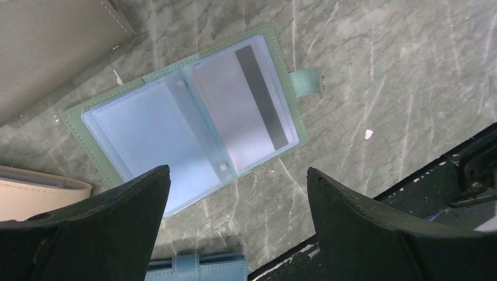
* **lateral move to align with the leather wallet at <61, 32>:** left 10.0 cm
* **the card holder at <202, 118> from gripper fingertips:** 5.8 cm
* **the leather wallet at <61, 32> distance to camera:** 14.2 cm
